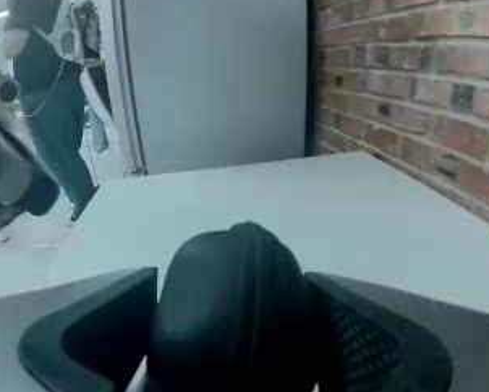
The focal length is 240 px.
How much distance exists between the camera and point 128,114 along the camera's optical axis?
22.67 inches

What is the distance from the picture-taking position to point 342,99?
1.993ft

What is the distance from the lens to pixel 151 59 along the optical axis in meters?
0.526

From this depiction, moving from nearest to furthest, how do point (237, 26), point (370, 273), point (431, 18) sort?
point (370, 273), point (431, 18), point (237, 26)

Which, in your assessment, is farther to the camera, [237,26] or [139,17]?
[237,26]

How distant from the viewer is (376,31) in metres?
0.419

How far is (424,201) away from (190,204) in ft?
1.281

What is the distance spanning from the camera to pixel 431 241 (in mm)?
283

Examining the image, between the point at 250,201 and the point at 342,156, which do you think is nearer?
the point at 250,201

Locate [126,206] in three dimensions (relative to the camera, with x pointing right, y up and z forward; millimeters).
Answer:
(-197, -22, 390)

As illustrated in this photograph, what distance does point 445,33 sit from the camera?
27.5cm

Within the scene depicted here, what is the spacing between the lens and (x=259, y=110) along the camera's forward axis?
661 millimetres

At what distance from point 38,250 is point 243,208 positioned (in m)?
1.629

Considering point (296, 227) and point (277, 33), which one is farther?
point (277, 33)

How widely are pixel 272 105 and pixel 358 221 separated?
446 mm

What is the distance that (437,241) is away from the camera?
28.0 cm

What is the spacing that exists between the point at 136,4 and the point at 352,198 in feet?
2.118

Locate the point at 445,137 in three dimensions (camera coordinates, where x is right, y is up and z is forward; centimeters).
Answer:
(34.3, 8.7, 34.1)

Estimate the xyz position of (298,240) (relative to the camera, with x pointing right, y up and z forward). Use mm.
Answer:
(69, -57, 312)

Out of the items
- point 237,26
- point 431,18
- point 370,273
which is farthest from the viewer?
point 237,26

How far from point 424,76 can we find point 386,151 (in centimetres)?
18.5

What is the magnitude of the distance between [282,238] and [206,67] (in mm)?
485

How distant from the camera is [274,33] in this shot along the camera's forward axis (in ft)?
1.838
